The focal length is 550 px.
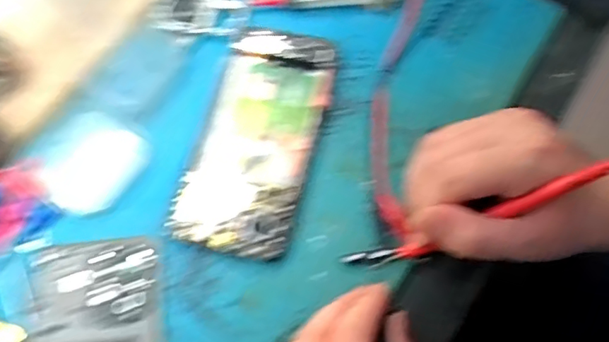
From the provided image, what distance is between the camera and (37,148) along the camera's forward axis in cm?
36.0

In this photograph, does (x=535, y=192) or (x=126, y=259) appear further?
(x=126, y=259)

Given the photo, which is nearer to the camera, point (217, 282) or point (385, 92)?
point (217, 282)

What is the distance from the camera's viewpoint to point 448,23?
389mm

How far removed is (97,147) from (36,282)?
9.1cm

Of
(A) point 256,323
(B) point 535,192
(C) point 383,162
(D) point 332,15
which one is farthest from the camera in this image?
(D) point 332,15

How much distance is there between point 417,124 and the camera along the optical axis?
35.9 centimetres

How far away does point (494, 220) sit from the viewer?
0.905ft

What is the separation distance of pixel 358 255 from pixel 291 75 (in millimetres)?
132

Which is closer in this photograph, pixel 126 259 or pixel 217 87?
pixel 126 259

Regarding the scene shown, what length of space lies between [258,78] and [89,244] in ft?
0.498

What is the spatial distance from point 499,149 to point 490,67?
120 mm

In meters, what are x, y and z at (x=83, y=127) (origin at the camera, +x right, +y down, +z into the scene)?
(-0.146, -0.029, 0.365)

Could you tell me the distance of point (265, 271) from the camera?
0.326 m

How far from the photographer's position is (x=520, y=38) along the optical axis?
378 mm

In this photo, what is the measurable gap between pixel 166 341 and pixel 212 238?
0.063 meters

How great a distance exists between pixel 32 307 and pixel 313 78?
222 millimetres

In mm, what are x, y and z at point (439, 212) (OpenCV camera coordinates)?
(66, 20, 270)

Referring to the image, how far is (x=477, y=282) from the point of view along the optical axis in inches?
12.68

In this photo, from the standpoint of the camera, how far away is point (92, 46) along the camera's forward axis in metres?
0.407

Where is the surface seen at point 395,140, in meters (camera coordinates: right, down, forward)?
(0.059, -0.020, 0.354)

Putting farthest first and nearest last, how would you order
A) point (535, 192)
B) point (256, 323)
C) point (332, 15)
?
1. point (332, 15)
2. point (256, 323)
3. point (535, 192)

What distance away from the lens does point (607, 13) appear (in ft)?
1.241
